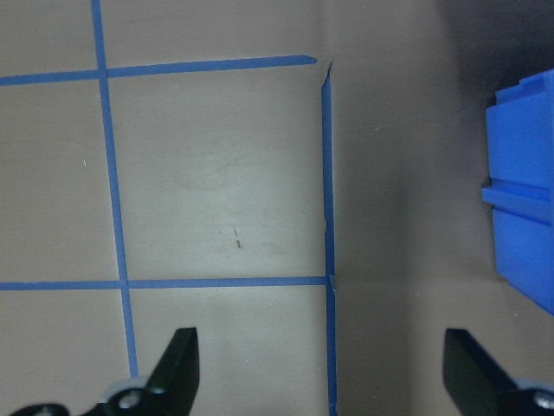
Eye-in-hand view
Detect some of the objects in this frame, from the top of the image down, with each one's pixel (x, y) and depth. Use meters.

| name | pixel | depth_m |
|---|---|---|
| blue tape | [101, 53] | 0.432 |
| blue tape | [273, 61] | 0.418 |
| blue tape | [84, 74] | 0.437 |
| blue tape | [326, 87] | 0.418 |
| blue plastic bin | [520, 135] | 0.342 |
| blue tape | [91, 284] | 0.474 |
| blue tape | [126, 309] | 0.475 |

